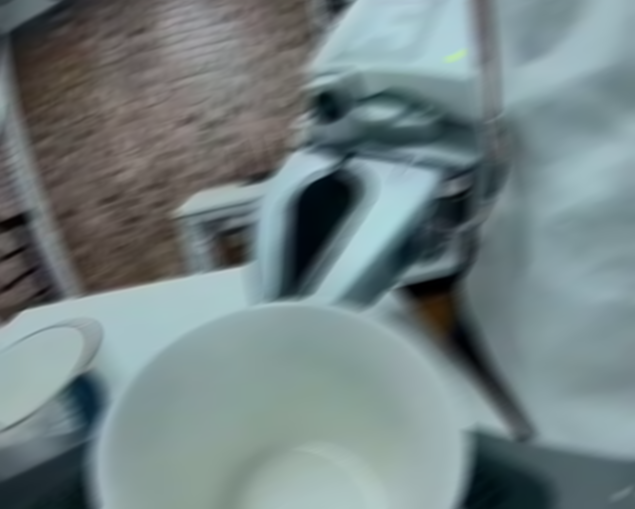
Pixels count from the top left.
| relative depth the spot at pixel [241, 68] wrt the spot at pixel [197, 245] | 1.5ft |
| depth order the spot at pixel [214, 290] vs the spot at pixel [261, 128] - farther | The spot at pixel [261, 128] |
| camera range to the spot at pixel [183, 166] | 5.6ft |
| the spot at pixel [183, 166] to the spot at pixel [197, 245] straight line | 2.9ft |
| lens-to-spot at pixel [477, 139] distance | 0.4ft |
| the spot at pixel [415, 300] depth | 5.5ft |
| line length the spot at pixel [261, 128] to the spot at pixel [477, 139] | 6.1ft |
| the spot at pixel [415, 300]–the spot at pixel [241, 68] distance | 6.0ft |
